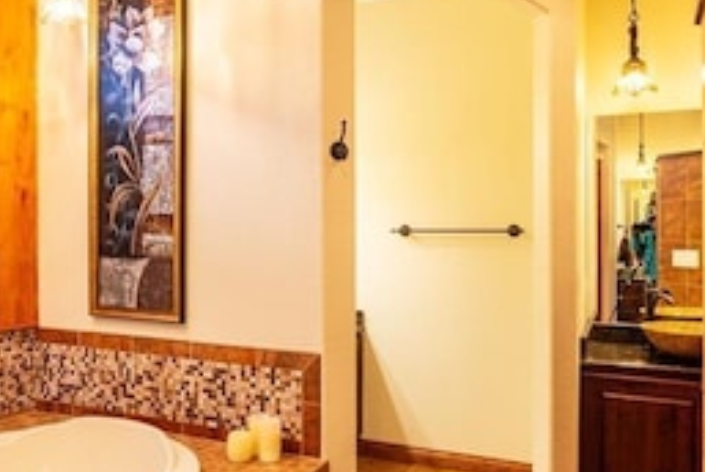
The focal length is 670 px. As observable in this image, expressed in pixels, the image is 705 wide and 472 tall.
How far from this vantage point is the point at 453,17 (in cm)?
404

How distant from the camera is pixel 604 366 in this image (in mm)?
3189

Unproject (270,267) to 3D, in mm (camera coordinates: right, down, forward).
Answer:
(-346, 128, 2631)

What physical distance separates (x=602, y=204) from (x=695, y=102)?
25.8 inches

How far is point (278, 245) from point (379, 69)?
6.35 ft

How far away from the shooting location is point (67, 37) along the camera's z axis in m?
3.01

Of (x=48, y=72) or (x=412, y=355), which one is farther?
(x=412, y=355)

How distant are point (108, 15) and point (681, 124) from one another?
2.91m

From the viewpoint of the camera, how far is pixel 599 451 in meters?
3.21

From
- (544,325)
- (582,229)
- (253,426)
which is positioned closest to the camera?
(253,426)

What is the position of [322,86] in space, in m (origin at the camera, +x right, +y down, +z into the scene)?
(-0.14, -0.56, 2.56)

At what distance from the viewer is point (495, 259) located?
13.2 feet

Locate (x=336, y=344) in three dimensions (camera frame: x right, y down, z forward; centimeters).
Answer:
(-9, 42, 258)

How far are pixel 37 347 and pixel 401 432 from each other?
2.24 m

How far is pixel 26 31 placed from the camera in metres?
3.01

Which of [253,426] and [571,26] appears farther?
[571,26]

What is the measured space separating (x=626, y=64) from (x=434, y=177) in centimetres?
113

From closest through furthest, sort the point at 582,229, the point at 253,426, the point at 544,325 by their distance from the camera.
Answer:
the point at 253,426 < the point at 544,325 < the point at 582,229

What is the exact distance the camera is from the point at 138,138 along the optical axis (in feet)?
9.35

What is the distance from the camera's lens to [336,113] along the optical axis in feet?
8.54

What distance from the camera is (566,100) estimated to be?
2963 mm

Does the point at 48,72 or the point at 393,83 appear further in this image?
the point at 393,83

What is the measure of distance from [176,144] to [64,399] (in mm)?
1316
